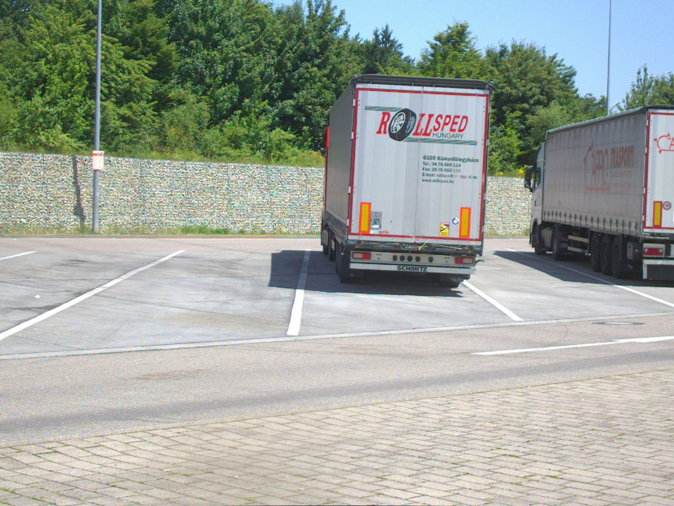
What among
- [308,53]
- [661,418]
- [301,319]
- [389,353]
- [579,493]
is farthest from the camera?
[308,53]

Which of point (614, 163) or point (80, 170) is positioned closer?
point (614, 163)

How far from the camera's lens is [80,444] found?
851cm

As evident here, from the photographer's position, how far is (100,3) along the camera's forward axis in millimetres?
56021

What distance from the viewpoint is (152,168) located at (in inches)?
1983

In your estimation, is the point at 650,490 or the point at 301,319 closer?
the point at 650,490

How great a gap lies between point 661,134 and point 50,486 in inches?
1035

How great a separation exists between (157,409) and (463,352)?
246 inches

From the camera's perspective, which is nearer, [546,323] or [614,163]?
[546,323]

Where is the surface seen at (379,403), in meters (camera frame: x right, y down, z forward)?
(0.34, 1.21, 11.74)

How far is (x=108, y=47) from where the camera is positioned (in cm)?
5281

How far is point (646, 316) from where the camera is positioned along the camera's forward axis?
2448 centimetres

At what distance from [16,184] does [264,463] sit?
39.6 meters

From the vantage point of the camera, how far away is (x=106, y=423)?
10.3 m

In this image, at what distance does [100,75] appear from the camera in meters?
53.3

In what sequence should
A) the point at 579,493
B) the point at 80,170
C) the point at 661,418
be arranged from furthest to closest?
1. the point at 80,170
2. the point at 661,418
3. the point at 579,493

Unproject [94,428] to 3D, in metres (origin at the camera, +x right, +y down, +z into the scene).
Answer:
(-1.72, 1.24, 10.25)

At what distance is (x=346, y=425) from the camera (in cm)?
963

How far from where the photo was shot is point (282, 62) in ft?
192

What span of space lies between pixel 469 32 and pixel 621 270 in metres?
35.7

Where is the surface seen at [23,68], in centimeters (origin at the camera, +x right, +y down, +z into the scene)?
(-1129, -658, 5186)

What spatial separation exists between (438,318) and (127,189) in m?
28.6

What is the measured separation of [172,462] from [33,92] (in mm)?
45199
